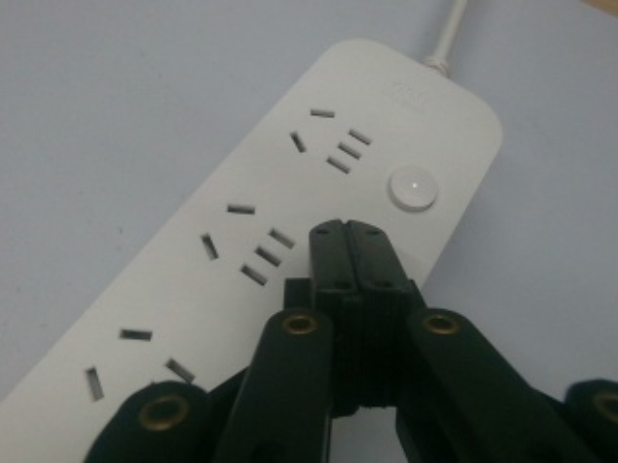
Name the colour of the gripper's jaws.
Black
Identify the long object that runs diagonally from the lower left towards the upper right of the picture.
It is a power strip with several sockets.
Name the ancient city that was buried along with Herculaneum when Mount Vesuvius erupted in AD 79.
The ancient city of Pompeii was buried in that eruption.
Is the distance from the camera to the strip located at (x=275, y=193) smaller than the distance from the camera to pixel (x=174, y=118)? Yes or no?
Yes.
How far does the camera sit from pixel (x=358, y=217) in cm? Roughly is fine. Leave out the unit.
12
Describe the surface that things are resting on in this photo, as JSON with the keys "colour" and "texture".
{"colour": "pale bluish grey", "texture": "smooth and plain"}
